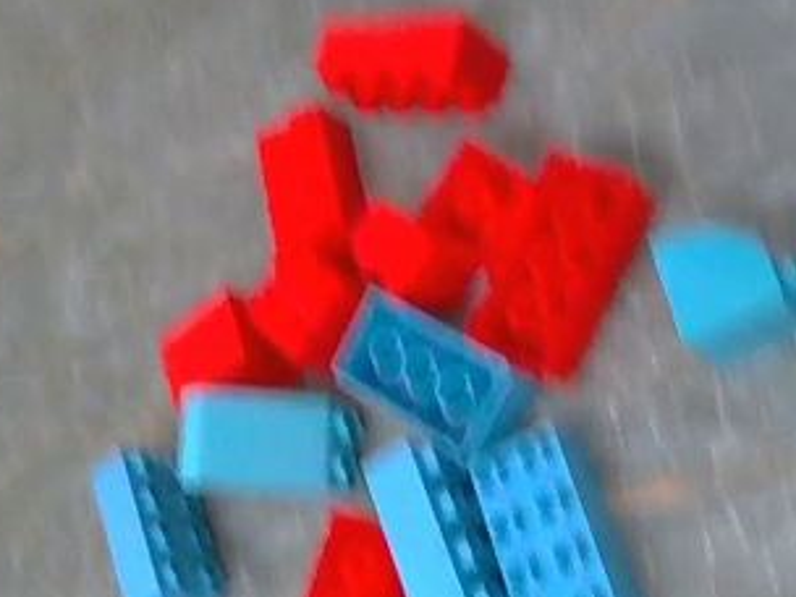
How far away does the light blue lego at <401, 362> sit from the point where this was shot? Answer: 333 mm
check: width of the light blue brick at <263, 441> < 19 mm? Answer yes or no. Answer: no
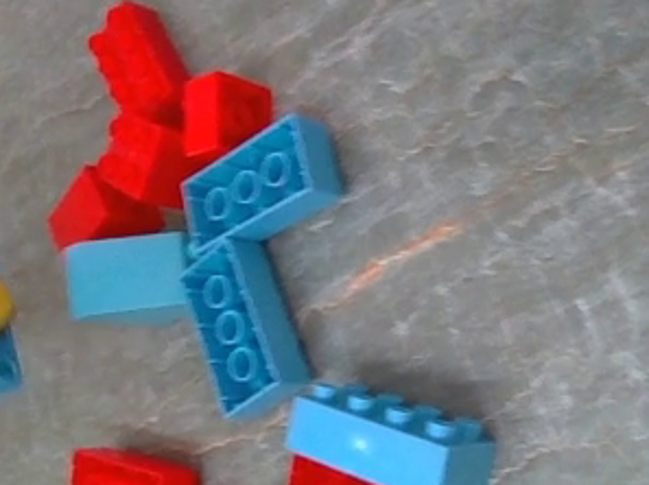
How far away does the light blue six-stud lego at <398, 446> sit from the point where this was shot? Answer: 268 mm
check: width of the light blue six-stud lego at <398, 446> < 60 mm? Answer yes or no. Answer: yes
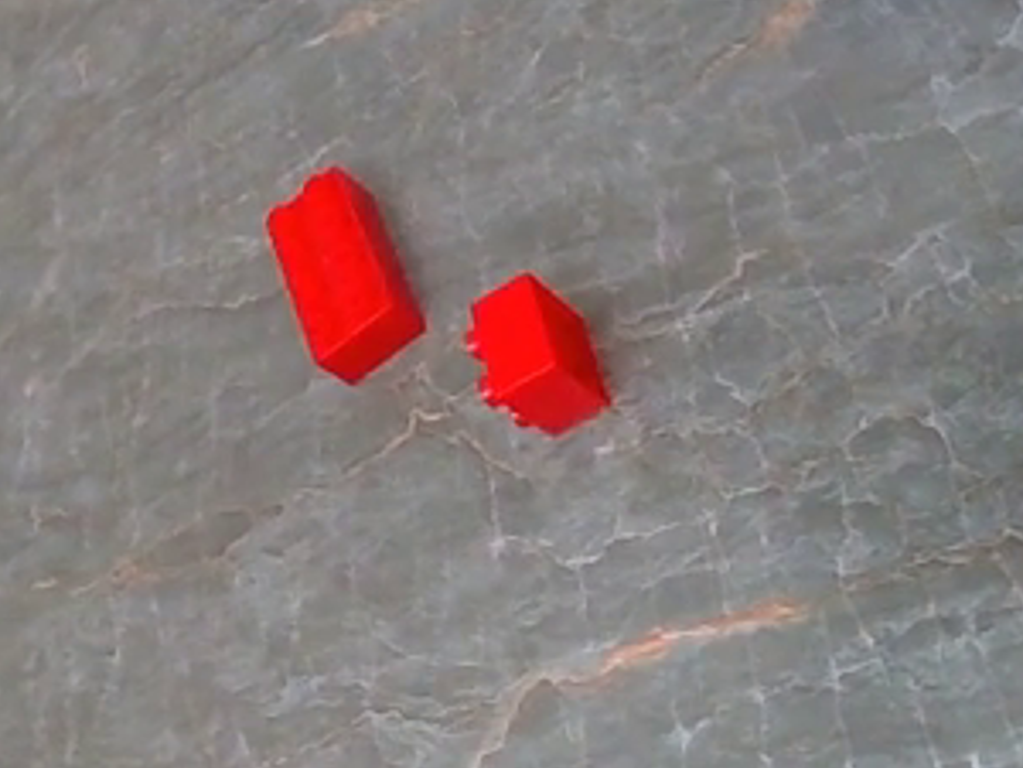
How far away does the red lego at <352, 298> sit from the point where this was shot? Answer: 406 mm
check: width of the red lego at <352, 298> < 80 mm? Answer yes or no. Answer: yes
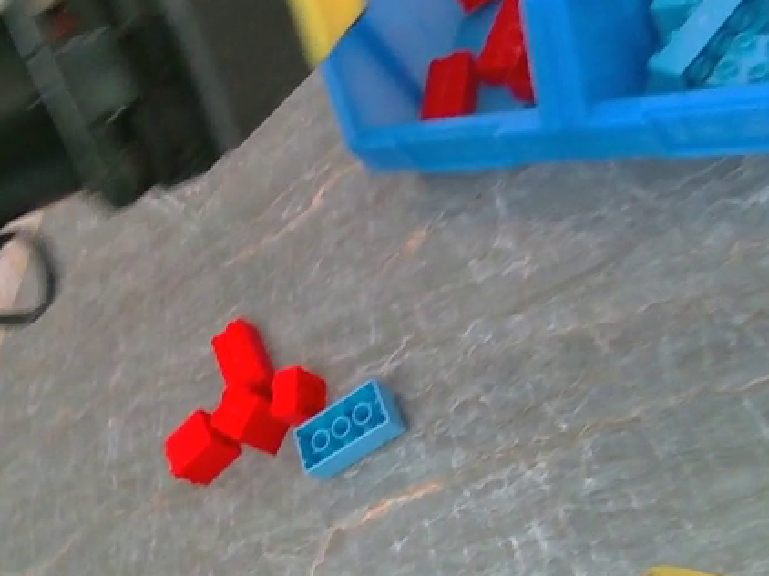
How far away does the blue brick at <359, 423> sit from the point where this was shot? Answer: 420 mm
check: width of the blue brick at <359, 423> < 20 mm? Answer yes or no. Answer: no
